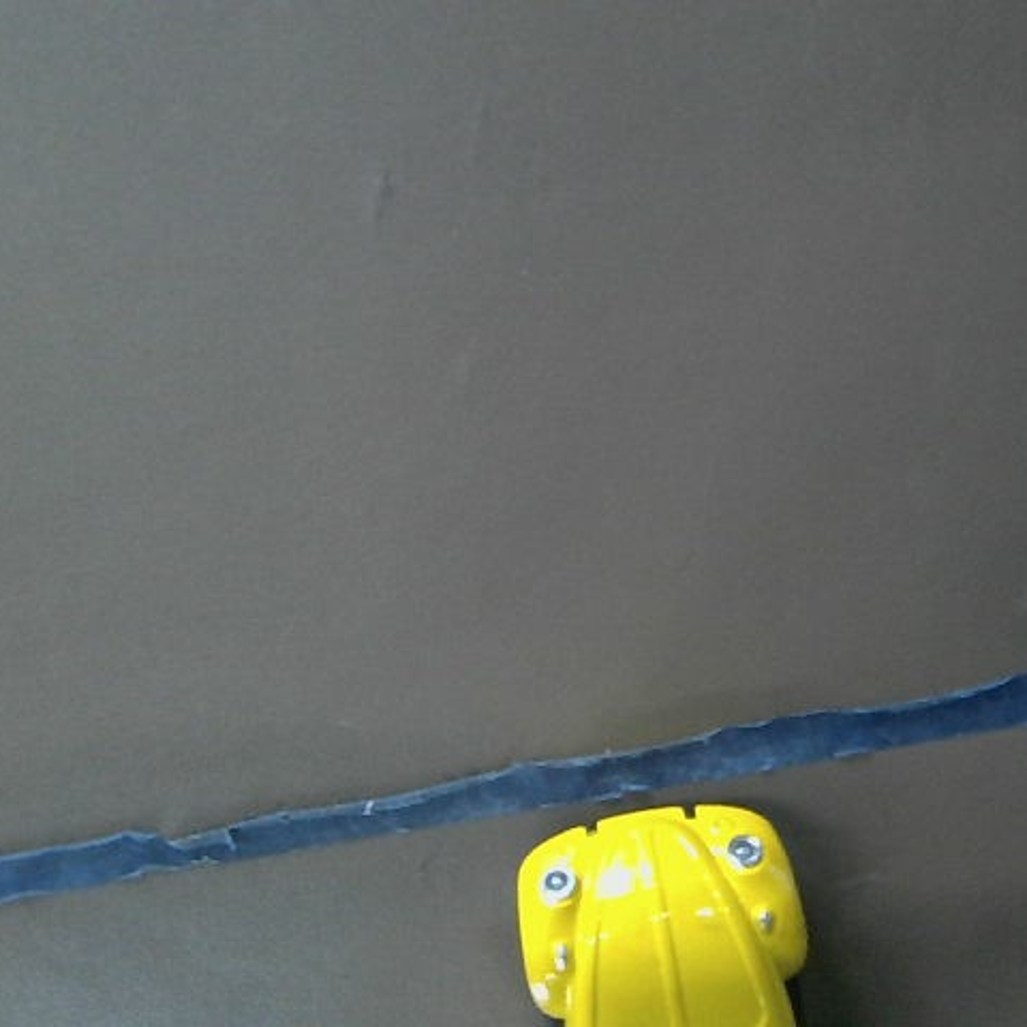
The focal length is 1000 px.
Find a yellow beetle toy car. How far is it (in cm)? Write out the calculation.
Pixel: (657, 914)
Endpoints: (520, 915), (803, 915)
Size in pixels = 803 - 520 = 283 px
True size ≈ 4.6 cm
Depth = focal length × true size / size in pixels = 1000 × 4.6 / 283 = 16.3 cm
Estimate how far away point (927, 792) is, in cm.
18.1
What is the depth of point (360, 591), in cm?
17.6
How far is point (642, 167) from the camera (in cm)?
16.5
